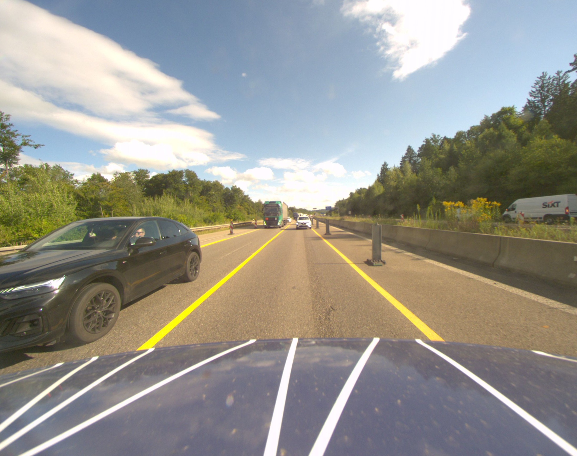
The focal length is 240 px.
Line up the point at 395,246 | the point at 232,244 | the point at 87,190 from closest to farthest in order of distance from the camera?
the point at 395,246
the point at 232,244
the point at 87,190

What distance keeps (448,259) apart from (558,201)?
2011 cm

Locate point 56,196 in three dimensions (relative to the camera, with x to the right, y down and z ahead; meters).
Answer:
(-26.87, -3.64, 28.62)

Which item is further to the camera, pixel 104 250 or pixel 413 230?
pixel 413 230

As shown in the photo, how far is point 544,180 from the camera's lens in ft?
79.5

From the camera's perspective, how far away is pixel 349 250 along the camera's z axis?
1084cm

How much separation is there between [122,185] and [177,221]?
41602 mm

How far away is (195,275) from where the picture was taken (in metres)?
6.19

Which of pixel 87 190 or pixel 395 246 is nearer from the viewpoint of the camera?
pixel 395 246

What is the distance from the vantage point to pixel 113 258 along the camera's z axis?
3.82 metres

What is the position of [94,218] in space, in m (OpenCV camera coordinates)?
(-44.86, -2.36, 57.01)

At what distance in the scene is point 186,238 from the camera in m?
6.13

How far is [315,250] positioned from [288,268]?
3.69 metres

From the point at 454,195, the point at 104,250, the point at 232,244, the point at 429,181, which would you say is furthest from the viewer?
the point at 429,181

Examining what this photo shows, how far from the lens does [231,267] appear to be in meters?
8.31

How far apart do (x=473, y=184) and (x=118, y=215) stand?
74257 mm

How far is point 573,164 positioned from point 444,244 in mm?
29702

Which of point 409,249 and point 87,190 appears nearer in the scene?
point 409,249

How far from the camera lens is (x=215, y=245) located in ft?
49.0

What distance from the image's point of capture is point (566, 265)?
463cm

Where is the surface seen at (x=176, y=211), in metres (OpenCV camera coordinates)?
(-23.87, -3.58, 52.12)

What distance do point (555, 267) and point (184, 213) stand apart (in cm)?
5538

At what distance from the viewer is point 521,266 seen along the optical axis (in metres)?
5.58
